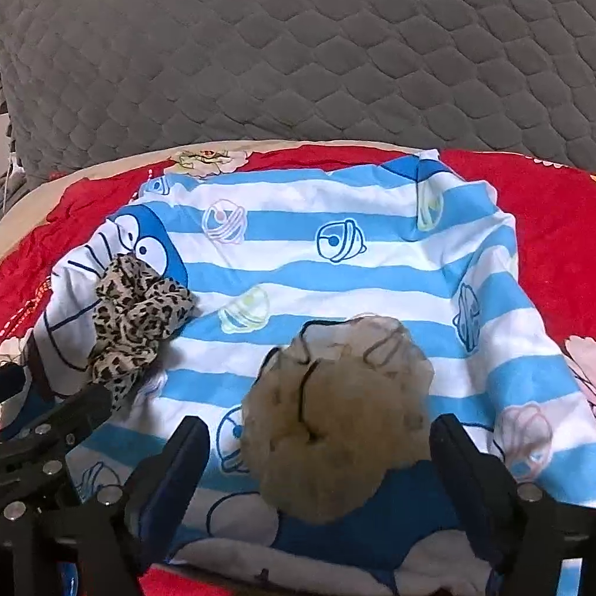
So how far away from us is the sheer beige scrunchie seen at [337, 420] in this picture? Measure in inches. Roughly is fine. Answer in a sentence.
Answer:
The z-distance from the camera to the sheer beige scrunchie seen at [337, 420] is 5 in.
Not the length, the width: how wide is the sheer beige scrunchie seen at [337, 420]? Measure in inches. Roughly is fine. Answer in a sentence.
Answer:
For the sheer beige scrunchie seen at [337, 420], the width is 3 in.
closer one? the grey quilted cushion seen at [384, 32] / the leopard scrunchie seen at [138, 320]
Answer in a sentence.
Answer:
Between the grey quilted cushion seen at [384, 32] and the leopard scrunchie seen at [138, 320], the one that comes first in depth is the leopard scrunchie.
